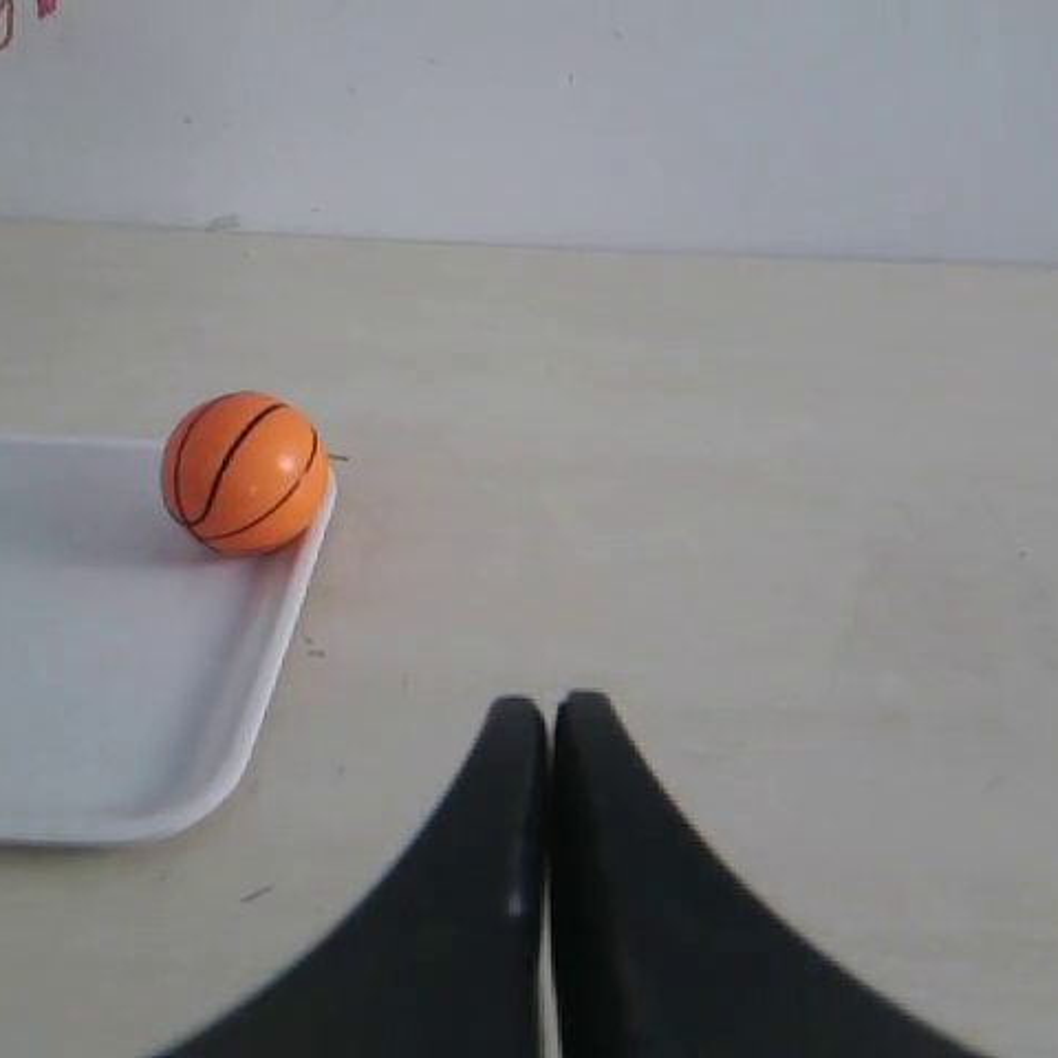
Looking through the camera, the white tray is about 32.0 cm away.
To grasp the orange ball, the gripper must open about 5.8 cm.
